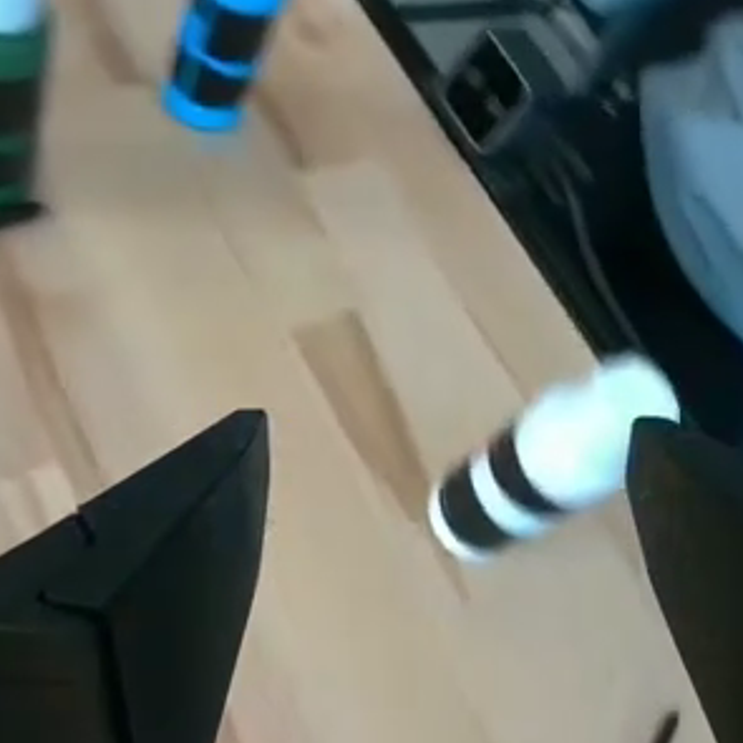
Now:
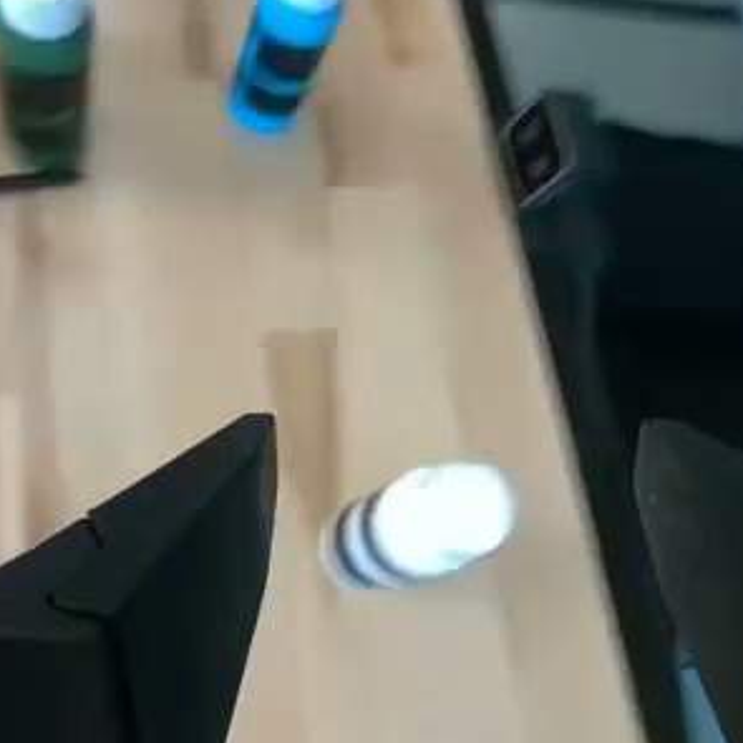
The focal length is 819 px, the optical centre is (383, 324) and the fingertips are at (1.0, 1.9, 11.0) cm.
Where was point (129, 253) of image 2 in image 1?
[119, 279]
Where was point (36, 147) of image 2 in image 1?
out of view
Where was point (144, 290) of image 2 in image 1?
[148, 315]
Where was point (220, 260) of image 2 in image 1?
[216, 267]
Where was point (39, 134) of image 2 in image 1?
out of view
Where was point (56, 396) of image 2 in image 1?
[97, 452]
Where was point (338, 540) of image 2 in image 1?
[447, 504]
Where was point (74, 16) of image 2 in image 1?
[35, 3]
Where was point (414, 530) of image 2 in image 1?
[566, 452]
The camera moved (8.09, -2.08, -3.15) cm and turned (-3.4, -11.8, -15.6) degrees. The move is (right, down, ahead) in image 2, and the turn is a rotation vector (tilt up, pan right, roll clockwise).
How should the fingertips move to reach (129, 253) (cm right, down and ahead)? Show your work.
Same point in image 1: (119, 279)
Lens distortion: small
Without the rotation = (119, 279) rotated by (3.4, 11.8, 15.6) degrees = (320, 189)
Parallax in x = 320 - 129 = 191 px
Pixels from centre = 320 - 383 = -63 px
Depth = (focal length * move right - pixels from centre * move ahead) / parallax = (819 * 8.09 - (-63) * (-3.15)) / 191 = (6625.71 - 198.45) / 191 = 6427.26 / 191 = 33.7 cm
Right of the camera = (x - centre x) * depth / focal length = (129 - 383) * 33.7 / 819 = -10.5 cm
Down from the camera = (y - centre y) * depth / focal length = (253 - 324) * 33.7 / 819 = -2.9 cm
From the fingertips = (right, down, depth) - fingertips = (-10.5, -2.9, 33.7) - (1.0, 1.9, 11.0) = (-11.5, -4.8, 22.7) cm
Between the fingers? no
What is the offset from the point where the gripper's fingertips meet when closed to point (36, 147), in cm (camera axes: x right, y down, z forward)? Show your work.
Same point in image 1: out of view, so can't triangulate
Depth ~ 31.8 cm
Right of the camera = (x - centre x) * depth / focal length = (36 - 383) * 31.8 / 819 = -13.5 cm
Down from the camera = (y - centre y) * depth / focal length = (147 - 324) * 31.8 / 819 = -6.9 cm
From the fingertips = (right, down, depth) - fingertips = (-13.5, -6.9, 31.8) - (1.0, 1.9, 11.0) = (-14.5, -8.8, 20.8) cm
Between the fingers? no
